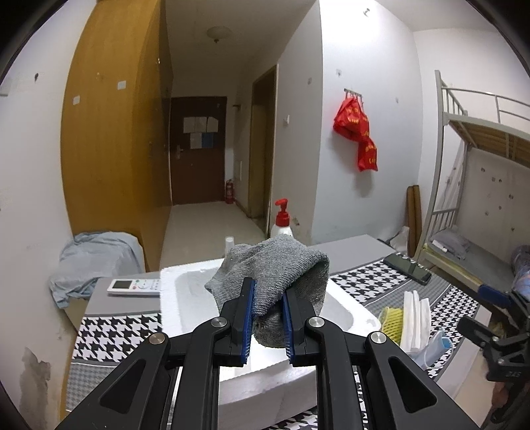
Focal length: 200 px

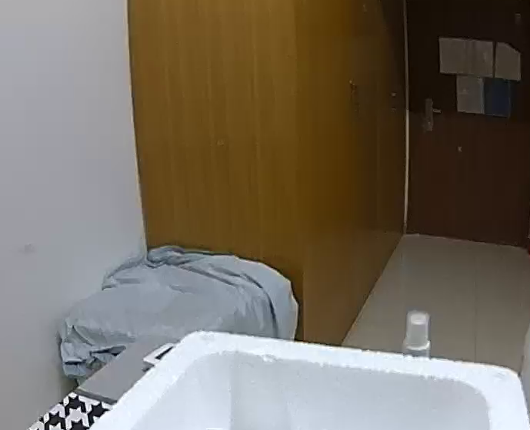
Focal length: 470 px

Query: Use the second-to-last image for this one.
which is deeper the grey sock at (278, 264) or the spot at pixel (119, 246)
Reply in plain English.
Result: The spot at pixel (119, 246) is more distant.
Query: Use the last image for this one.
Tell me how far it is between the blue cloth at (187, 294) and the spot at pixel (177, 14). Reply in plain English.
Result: Somewhere around 0.90 metres.
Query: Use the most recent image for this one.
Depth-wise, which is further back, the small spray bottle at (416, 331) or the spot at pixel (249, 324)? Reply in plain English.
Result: It's the spot at pixel (249, 324).
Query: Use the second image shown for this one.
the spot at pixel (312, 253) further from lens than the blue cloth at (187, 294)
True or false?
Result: True.
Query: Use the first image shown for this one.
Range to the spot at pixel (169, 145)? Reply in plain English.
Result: About 3.16 metres.
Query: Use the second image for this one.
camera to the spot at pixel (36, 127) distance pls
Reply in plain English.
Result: The depth is 1.19 metres.
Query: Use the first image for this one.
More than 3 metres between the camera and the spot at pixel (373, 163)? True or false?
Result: False.
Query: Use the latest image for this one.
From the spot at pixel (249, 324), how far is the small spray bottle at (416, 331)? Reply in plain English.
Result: Approximately 0.97 metres.
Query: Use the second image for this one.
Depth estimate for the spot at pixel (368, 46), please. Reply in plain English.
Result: About 2.23 metres.
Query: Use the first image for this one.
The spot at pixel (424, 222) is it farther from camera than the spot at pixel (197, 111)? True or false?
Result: False.
